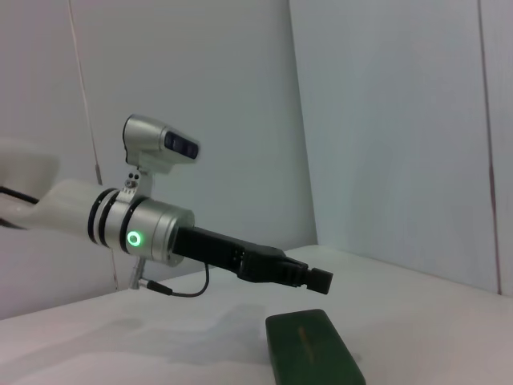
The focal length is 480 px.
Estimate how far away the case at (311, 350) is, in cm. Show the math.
Actual size ≈ 6.9 cm
Edges: (269, 356), (345, 346)
Size in the image = √((345 - 269)² + (356 - 346)²) = 77 px
Distance from the camera = focal length × actual size / size in the image = 480 × 6.9 / 77 = 43.0 cm
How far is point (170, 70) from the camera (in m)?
0.81
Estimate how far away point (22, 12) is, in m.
0.70
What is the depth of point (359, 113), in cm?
77.6
